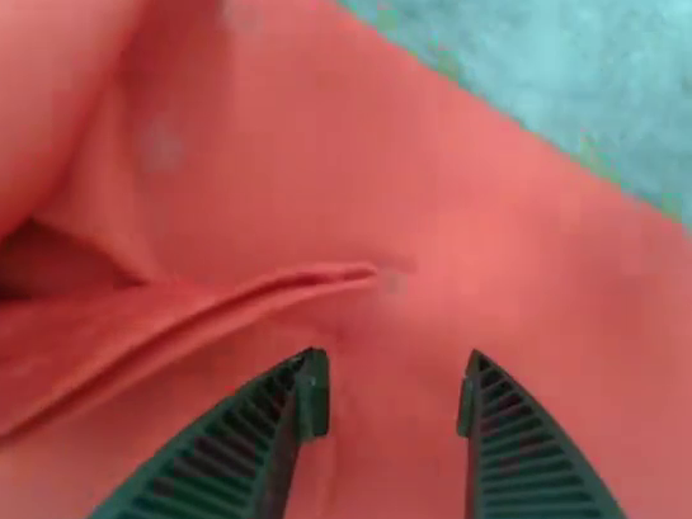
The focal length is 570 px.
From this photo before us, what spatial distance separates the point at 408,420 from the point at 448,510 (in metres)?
0.024

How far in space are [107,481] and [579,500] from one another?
0.096 m

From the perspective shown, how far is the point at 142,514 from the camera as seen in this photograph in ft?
0.261

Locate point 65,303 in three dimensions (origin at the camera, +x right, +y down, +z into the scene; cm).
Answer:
(-6.0, 1.0, 12.6)

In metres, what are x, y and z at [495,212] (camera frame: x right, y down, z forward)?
(0.036, -0.011, 0.135)

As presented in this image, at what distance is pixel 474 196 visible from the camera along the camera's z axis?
13.5 cm

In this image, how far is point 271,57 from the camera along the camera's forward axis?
0.132 meters

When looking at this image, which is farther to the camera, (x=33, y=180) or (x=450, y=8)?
(x=450, y=8)

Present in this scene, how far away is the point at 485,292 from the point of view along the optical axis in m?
0.135

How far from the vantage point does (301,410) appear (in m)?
0.117

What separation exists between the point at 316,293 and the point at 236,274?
0.019 meters

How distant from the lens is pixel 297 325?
0.135 m

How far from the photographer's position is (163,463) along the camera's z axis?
0.090 m

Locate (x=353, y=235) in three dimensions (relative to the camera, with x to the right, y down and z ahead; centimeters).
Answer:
(0.2, -0.6, 13.4)

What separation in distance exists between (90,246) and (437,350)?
0.082 meters

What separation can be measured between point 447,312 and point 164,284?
0.215ft

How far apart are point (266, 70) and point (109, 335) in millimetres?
67

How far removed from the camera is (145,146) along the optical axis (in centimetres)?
13.3

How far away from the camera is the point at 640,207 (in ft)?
0.455
